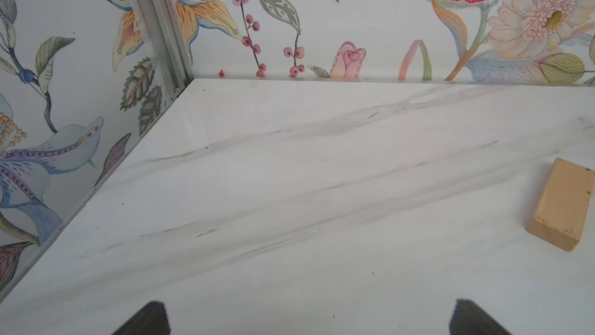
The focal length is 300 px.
Please report the left/right offset of the broad beige block at (x=557, y=221) from the gripper.
A. right by 18.3cm
B. left by 18.3cm
=> A
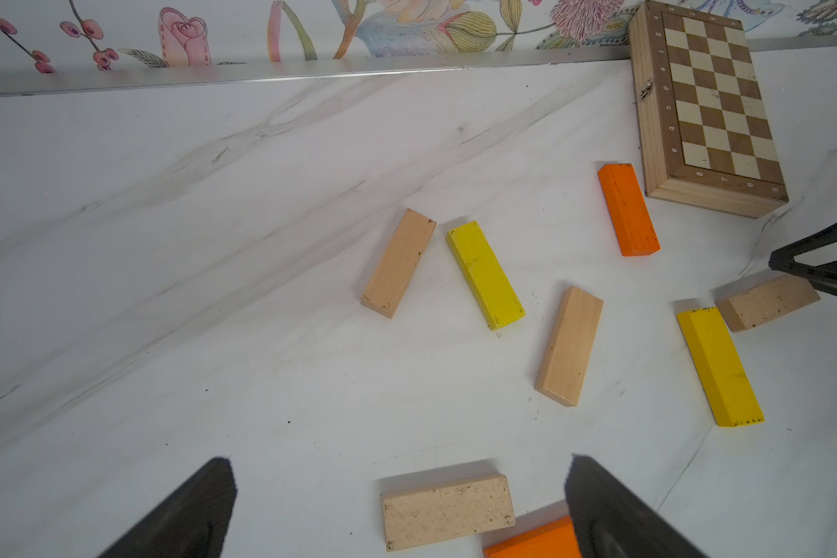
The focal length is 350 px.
Please report the left/right offset of the broad beige block at (x=460, y=508) from the gripper.
A. right by 3.9cm
B. left by 3.9cm
=> A
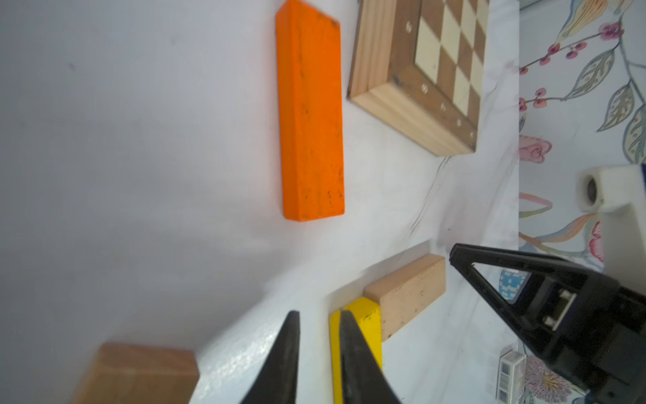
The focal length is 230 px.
Please report the left/right offset of the yellow block at (x=362, y=307) from the gripper.
A. right by 2.5cm
B. left by 2.5cm
=> A
